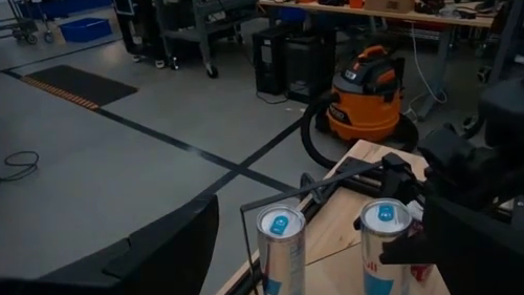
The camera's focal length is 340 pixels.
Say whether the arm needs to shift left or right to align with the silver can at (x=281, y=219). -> Left, I think.
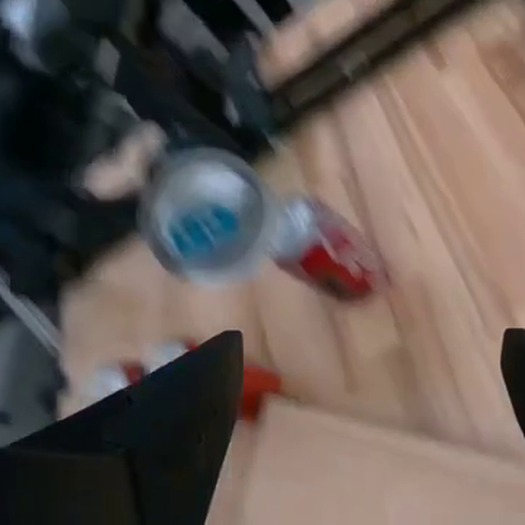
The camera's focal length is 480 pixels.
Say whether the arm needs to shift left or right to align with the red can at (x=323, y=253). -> Left, I think.
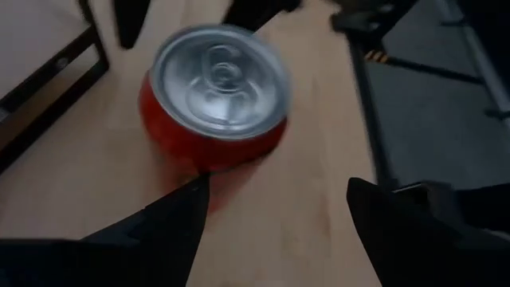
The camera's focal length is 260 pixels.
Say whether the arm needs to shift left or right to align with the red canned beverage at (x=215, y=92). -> Left, I think.
